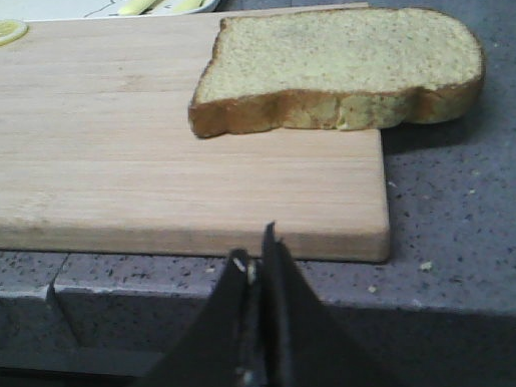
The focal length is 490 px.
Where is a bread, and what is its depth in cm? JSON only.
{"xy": [334, 61], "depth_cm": 25.1}
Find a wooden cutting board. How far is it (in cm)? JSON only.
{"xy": [114, 151], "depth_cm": 23.7}
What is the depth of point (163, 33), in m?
0.36
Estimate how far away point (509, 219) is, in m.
0.20
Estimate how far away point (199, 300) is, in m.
0.18
